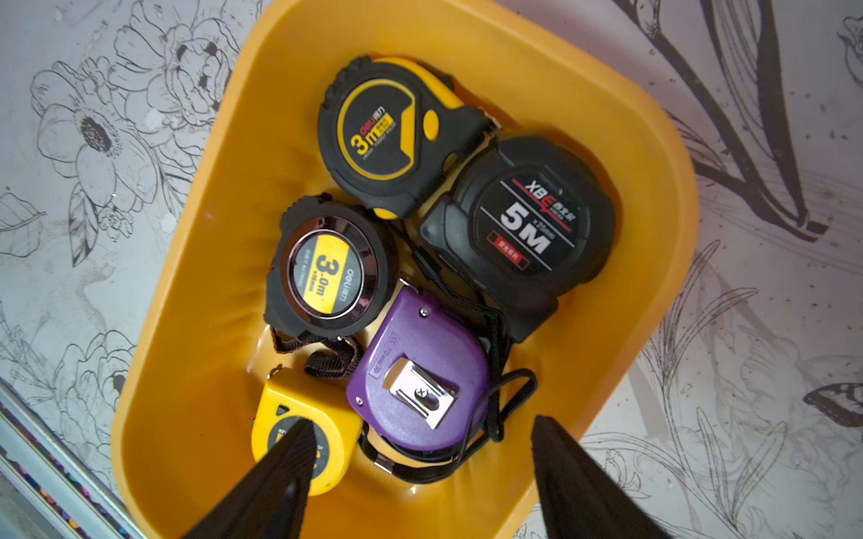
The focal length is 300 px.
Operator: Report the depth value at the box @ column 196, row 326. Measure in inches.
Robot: Close to 5.7 in.
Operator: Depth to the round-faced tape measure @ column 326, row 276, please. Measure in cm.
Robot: Its depth is about 13.7 cm.
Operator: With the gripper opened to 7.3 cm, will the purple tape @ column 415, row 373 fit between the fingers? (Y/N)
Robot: Y
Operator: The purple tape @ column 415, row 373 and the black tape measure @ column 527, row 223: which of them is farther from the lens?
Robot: That's the purple tape.
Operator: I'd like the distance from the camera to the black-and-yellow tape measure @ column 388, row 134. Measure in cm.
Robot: Estimated at 12.8 cm.
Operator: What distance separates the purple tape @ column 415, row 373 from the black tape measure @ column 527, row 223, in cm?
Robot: Estimated: 8.0 cm.
